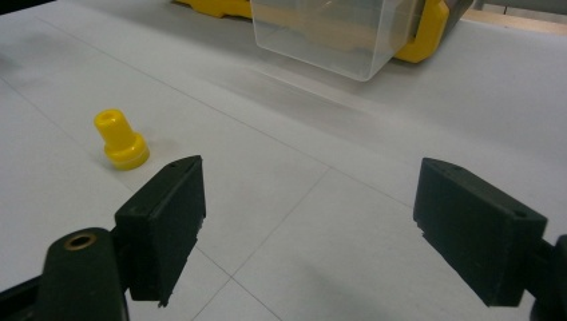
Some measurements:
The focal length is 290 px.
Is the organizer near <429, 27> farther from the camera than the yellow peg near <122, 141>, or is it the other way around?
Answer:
organizer
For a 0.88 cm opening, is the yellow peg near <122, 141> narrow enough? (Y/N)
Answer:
N
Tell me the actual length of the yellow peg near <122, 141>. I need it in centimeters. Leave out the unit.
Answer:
4.1
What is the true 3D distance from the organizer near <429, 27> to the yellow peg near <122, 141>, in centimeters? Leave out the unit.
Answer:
25.1
